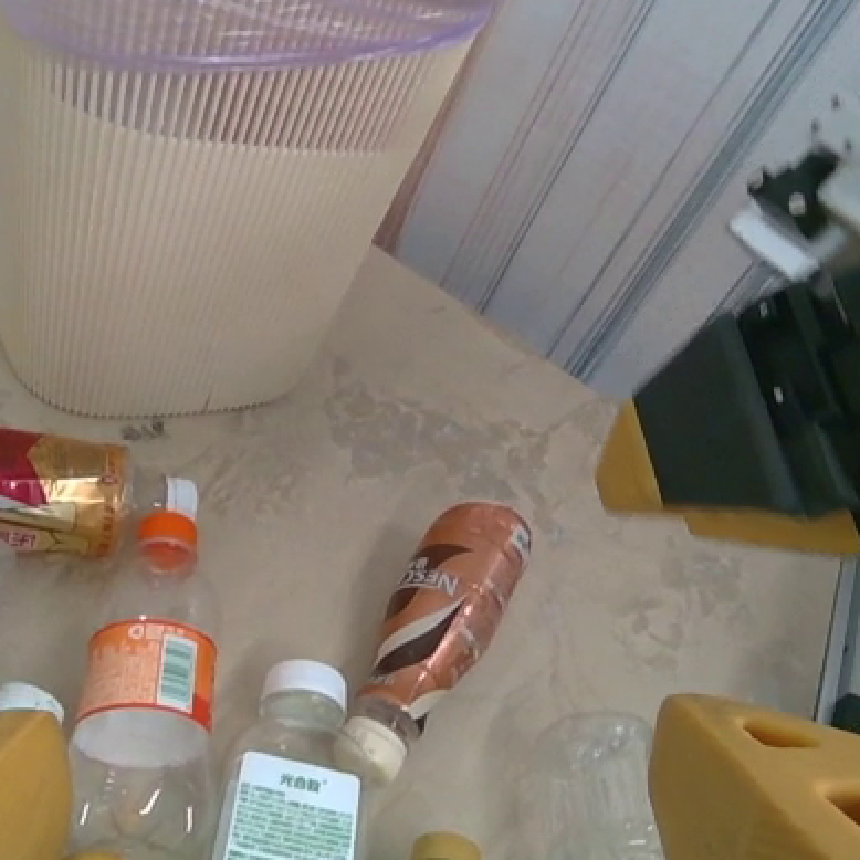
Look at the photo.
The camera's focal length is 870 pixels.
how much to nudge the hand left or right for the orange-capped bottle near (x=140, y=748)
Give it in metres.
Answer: left 0.082 metres
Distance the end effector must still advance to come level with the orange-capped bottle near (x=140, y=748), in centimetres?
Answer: approximately 17.7 centimetres
